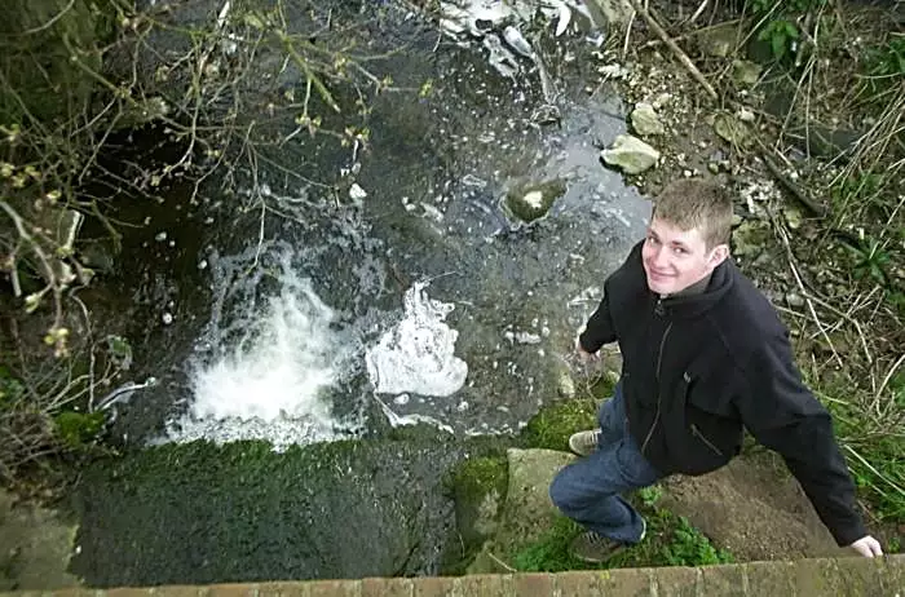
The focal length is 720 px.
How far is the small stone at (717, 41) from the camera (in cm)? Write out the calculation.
Edges: (696, 39), (738, 39)
Physical size ≈ 32.3 cm
Apparent size = 738 - 696 = 42 px
Depth = focal length · physical size / apparent size = 720 · 32.3 / 42 = 553.7 cm
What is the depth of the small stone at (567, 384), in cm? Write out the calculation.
Edges: (563, 371), (569, 398)
Physical size ≈ 15.5 cm
Apparent size = √((569 - 563)² + (398 - 371)²) = 28 px
Depth = focal length · physical size / apparent size = 720 · 15.5 / 28 = 398.6 cm
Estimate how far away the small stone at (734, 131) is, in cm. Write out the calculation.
Edges: (714, 117), (749, 142)
Physical size ≈ 31.0 cm
Apparent size = √((749 - 714)² + (142 - 117)²) = 43 px
Depth = focal length · physical size / apparent size = 720 · 31.0 / 43 = 519.1 cm
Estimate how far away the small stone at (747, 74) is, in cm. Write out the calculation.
Edges: (733, 71), (762, 71)
Physical size ≈ 22.1 cm
Apparent size = 762 - 733 = 29 px
Depth = focal length · physical size / apparent size = 720 · 22.1 / 29 = 548.7 cm
